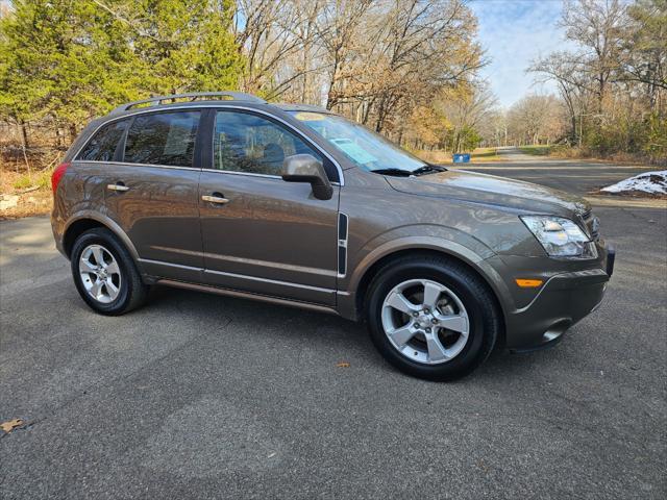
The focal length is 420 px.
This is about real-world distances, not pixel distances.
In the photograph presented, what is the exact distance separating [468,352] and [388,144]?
6.46 feet

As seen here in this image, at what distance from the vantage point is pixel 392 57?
25.4 m

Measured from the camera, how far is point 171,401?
99.5 inches

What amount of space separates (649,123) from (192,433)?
3156 centimetres

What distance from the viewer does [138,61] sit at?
39.5 feet

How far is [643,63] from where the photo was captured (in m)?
32.3

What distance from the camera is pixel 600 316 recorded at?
3.73 metres

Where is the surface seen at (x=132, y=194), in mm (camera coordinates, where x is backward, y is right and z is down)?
(-3531, -1668, -463)

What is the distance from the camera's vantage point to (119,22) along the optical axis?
12.1 meters

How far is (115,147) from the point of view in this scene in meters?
3.78

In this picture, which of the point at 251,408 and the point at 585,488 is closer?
the point at 585,488

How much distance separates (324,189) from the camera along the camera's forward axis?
281 centimetres

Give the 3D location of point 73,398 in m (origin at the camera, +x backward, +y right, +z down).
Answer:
(-2.57, -1.57, 0.90)

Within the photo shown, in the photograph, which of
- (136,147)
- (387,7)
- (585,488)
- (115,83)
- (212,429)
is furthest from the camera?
(387,7)

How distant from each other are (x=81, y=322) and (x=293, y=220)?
7.43ft

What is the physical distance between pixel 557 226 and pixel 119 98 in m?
12.8

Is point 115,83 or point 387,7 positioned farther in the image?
point 387,7

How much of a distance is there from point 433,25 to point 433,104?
18.7 feet

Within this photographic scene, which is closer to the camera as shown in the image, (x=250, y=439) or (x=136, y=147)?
(x=250, y=439)

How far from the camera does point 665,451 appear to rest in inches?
82.0

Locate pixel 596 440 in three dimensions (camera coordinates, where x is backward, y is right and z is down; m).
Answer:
(-2.17, 1.35, 0.97)

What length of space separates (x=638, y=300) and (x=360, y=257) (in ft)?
10.1

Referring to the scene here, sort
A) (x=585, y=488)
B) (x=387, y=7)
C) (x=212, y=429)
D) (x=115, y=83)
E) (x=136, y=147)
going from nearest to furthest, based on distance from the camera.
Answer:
(x=585, y=488)
(x=212, y=429)
(x=136, y=147)
(x=115, y=83)
(x=387, y=7)
